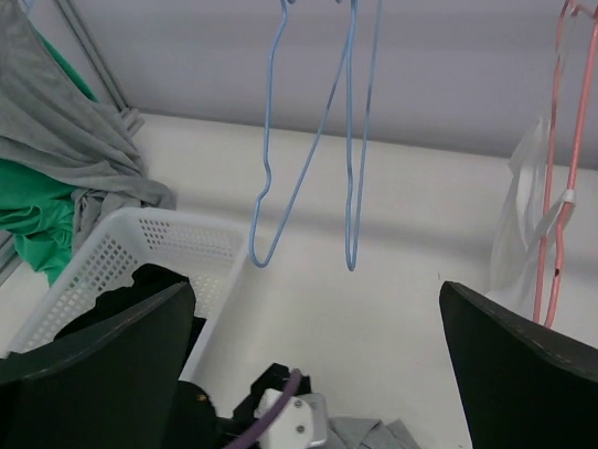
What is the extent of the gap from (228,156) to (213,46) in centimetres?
21.6

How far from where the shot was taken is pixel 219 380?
1.980 ft

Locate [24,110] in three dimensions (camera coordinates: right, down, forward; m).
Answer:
(-0.431, -0.178, 0.700)

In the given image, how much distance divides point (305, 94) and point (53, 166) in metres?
0.476

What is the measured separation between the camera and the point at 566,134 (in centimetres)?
73.1

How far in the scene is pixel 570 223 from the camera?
26.36 inches

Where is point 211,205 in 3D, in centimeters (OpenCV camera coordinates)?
(-16.7, -3.5, 83.6)

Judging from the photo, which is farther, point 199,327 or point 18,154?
point 18,154

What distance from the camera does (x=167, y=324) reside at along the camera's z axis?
4.95 inches

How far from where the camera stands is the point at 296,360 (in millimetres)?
602

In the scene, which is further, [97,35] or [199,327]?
[97,35]

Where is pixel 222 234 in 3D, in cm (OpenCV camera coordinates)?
(-11.6, 1.5, 65.9)

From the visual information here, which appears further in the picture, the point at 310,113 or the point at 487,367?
the point at 310,113

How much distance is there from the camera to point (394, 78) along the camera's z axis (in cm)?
78.1

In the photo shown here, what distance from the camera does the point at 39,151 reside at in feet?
2.364

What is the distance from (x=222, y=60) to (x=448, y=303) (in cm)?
86.2

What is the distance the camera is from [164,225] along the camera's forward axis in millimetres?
695

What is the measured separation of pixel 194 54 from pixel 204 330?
61.5cm

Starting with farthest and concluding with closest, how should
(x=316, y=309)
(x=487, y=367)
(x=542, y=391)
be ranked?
(x=316, y=309)
(x=487, y=367)
(x=542, y=391)

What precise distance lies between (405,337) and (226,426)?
1.207ft

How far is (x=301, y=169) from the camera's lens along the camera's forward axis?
860 mm

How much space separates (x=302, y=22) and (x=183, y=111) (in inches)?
16.27

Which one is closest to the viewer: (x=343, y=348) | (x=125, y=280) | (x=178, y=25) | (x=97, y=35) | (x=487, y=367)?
(x=487, y=367)
